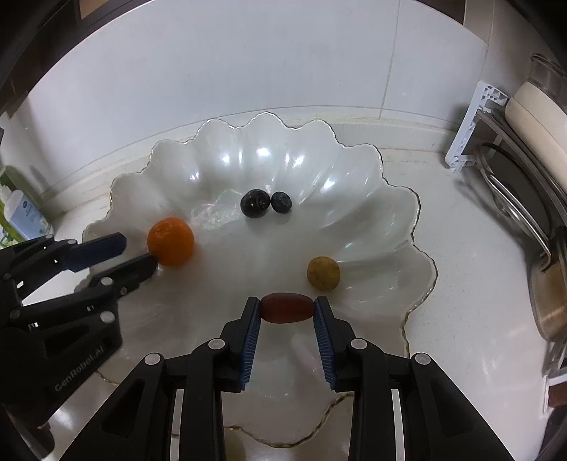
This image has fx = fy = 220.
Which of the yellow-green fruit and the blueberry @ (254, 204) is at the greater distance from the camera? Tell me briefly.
My answer is the blueberry.
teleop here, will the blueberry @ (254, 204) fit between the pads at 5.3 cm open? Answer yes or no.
yes
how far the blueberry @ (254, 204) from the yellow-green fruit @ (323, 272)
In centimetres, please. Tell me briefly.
Best guess: 8.7 cm.
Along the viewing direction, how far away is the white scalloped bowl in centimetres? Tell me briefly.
It's roughly 18.7 cm from the lens.
